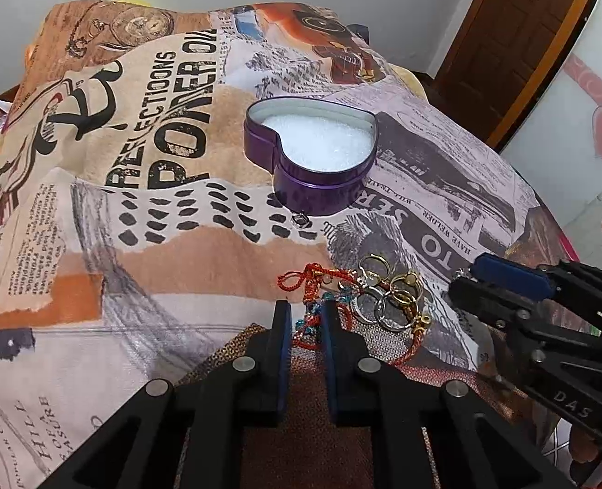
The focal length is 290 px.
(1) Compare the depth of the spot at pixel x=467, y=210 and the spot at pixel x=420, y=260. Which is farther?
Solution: spot at pixel x=467, y=210
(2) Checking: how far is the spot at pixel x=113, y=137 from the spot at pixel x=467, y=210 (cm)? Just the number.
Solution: 28
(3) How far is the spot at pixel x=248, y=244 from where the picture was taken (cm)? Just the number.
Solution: 15
